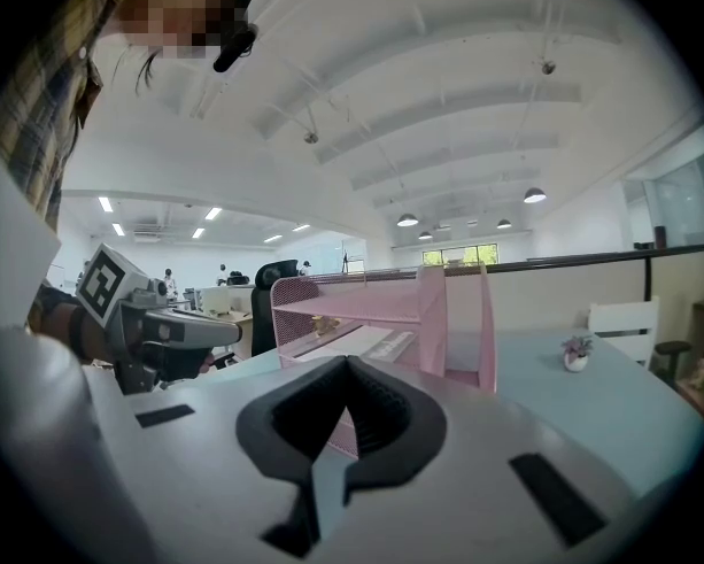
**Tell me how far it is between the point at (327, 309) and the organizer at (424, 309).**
0.12 metres

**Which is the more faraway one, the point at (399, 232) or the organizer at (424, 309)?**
the point at (399, 232)

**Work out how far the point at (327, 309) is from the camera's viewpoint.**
0.22 metres

